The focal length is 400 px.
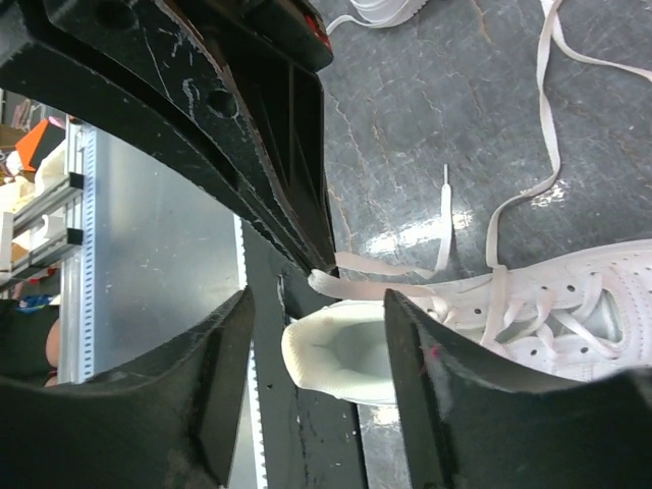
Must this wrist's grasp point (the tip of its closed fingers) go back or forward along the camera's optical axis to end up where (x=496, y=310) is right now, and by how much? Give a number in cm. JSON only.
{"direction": "forward", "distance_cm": 7.3}

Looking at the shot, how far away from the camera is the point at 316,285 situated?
16.2cm

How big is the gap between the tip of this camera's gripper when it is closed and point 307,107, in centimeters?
7.9

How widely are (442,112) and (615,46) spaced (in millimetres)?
129

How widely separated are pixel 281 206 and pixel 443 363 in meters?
0.081

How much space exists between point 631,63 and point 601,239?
12.7 cm

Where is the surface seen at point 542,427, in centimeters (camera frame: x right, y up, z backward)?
(2.7, -2.3, -4.9)

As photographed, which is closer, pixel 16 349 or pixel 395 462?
pixel 395 462

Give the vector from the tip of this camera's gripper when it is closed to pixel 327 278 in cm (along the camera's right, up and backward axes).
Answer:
(0.3, 0.7, -1.3)

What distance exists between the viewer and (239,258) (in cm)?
47.2

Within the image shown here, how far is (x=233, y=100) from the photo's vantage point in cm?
11.2

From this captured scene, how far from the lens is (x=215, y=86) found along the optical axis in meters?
0.108

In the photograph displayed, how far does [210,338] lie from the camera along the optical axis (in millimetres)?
98

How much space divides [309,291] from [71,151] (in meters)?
0.650

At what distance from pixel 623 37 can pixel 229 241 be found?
414 millimetres

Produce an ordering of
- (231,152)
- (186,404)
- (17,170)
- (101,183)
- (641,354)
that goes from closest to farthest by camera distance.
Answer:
(186,404), (231,152), (641,354), (101,183), (17,170)

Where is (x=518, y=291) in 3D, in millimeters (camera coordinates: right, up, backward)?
(112, -27, -228)

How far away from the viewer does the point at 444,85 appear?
35.8 cm

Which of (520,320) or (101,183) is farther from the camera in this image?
(101,183)

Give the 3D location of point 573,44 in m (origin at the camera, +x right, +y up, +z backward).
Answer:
(0.191, 0.155, -0.302)

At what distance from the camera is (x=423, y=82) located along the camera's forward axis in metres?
0.370

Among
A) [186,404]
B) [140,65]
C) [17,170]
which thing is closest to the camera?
[186,404]

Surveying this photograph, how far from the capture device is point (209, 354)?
9.2 cm

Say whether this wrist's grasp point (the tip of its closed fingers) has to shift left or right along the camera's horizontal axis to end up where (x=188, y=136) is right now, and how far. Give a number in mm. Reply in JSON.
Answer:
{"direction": "left", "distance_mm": 40}

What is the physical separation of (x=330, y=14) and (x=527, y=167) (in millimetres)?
285

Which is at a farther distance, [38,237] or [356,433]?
[38,237]

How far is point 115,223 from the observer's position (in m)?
0.646
